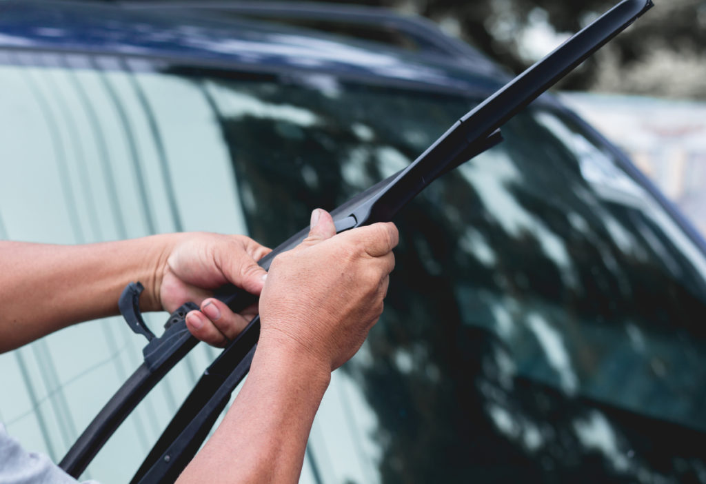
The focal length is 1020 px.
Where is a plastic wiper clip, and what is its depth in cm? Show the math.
Pixel: (172, 328)
Endpoints: (122, 293), (182, 355)
Size in the image = sqrt((182 - 122)**2 + (355 - 293)**2) = 86 px
True size ~ 5.5 cm
Depth = focal length * true size / size in the image = 1020 * 5.5 / 86 = 65.2 cm
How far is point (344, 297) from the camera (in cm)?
59.0
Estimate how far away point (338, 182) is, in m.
0.910
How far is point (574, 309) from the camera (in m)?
0.938
